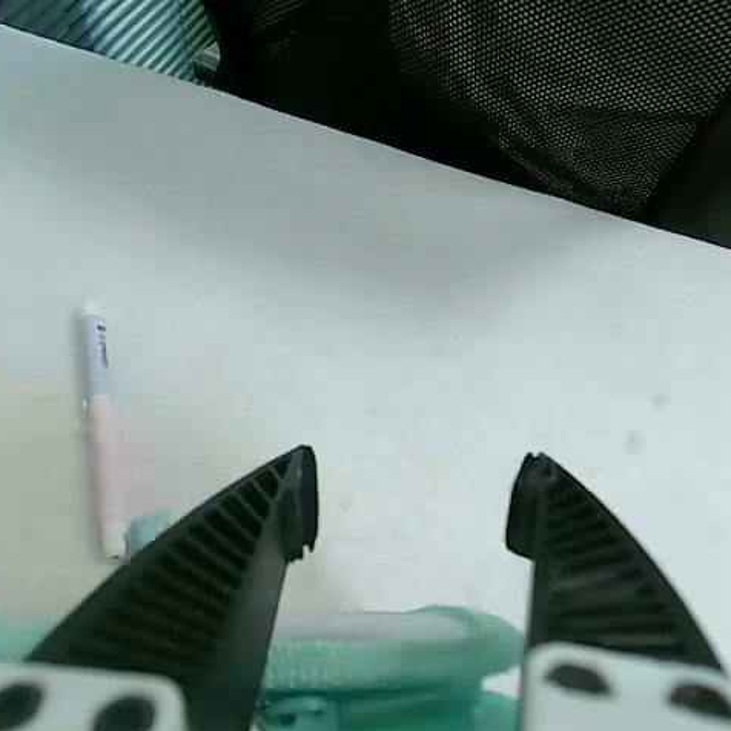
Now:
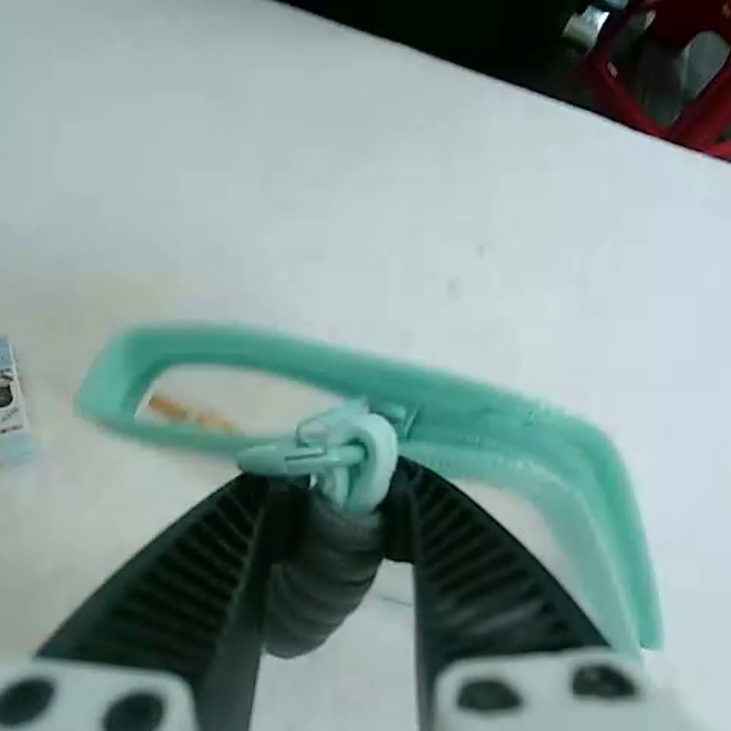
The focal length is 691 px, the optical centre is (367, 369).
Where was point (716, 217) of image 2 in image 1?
out of view
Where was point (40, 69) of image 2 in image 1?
[193, 212]
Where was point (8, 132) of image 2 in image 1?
[160, 273]
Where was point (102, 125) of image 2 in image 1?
[252, 262]
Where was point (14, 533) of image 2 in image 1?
hidden
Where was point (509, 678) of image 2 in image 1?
on the gripper
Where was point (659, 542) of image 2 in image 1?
out of view
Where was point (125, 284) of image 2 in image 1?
[274, 424]
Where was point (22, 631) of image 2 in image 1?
out of view
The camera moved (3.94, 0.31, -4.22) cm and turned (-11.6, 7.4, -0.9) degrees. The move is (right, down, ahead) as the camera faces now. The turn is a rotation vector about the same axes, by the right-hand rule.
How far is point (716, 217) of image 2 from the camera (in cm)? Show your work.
In image 1: out of view, so can't triangulate
Estimated depth ~ 43.1 cm
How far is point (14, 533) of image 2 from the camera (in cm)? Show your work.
In image 1: hidden, so can't triangulate
Estimated depth ~ 32.0 cm
